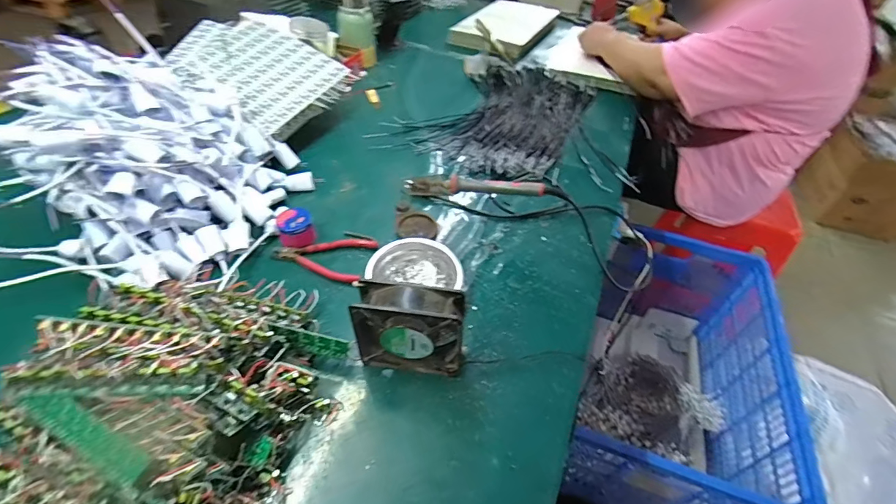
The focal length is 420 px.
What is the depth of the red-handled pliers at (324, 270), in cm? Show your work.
Edges: (277, 256), (379, 246)
Physical size parallel to the image plane ≈ 15.7 cm
Size in pixels = √((379 - 277)² + (256 - 246)²) = 102 px
Distance = focal length × physical size / size in pixels = 420 × 15.7 / 102 = 64.6 cm
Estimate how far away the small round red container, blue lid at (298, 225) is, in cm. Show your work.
Edges: (275, 227), (315, 227)
Physical size parallel to the image plane ≈ 6.1 cm
Size in pixels = 315 - 275 = 40 px
Distance = focal length × physical size / size in pixels = 420 × 6.1 / 40 = 64.0 cm
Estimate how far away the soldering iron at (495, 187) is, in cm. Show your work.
Edges: (407, 189), (559, 188)
Physical size parallel to the image plane ≈ 22.4 cm
Size in pixels = √((559 - 407)² + (189 - 188)²) = 152 px
Distance = focal length × physical size / size in pixels = 420 × 22.4 / 152 = 61.9 cm
